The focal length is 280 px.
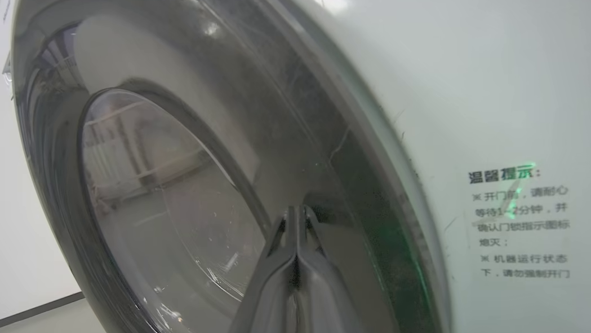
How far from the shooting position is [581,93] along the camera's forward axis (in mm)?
91

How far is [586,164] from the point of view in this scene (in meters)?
0.095

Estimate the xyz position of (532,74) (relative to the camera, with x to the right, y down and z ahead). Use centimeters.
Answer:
(8.0, -3.1, 9.7)

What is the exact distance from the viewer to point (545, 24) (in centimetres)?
9.2

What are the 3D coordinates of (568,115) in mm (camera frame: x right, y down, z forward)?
(92, -17, 95)

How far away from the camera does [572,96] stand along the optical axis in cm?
9.3

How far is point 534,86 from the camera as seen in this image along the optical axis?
0.098m

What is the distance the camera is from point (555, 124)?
9.7cm

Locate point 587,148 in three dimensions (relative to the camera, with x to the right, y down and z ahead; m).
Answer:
(0.099, -0.006, 0.094)

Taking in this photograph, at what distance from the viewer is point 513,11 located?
95 millimetres

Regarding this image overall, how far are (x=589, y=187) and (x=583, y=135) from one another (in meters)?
0.019

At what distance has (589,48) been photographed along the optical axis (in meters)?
0.087

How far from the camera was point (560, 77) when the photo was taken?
0.093m

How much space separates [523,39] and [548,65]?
0.012 metres
